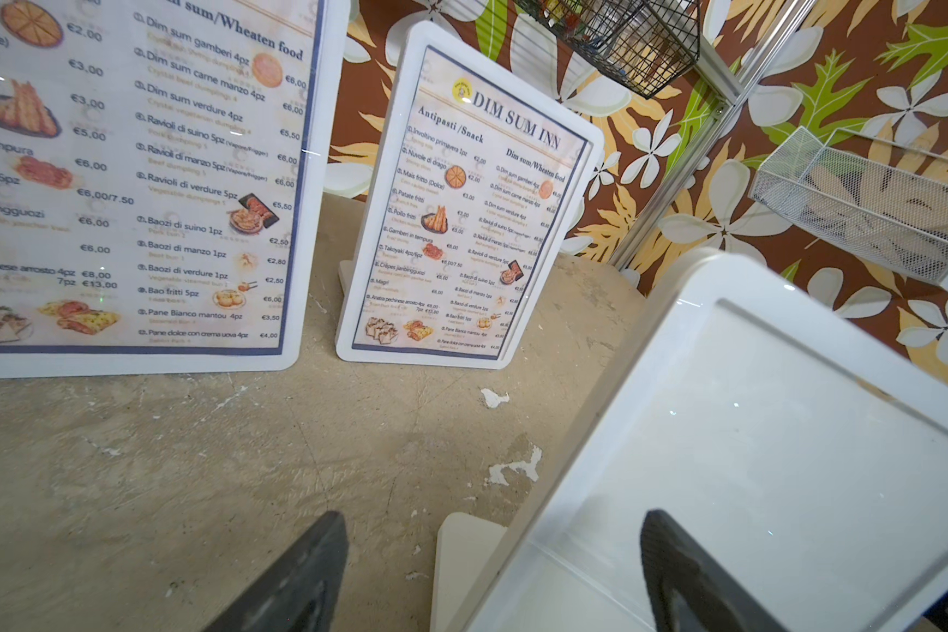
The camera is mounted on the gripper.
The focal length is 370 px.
The gap from the gripper tips to the framed menus @ (486, 162) is around 23.3 centimetres.
For alignment with the menu @ (144, 103), the direction of travel is left.
The image puts the menu @ (144, 103) at a depth of 16.8 centimetres.
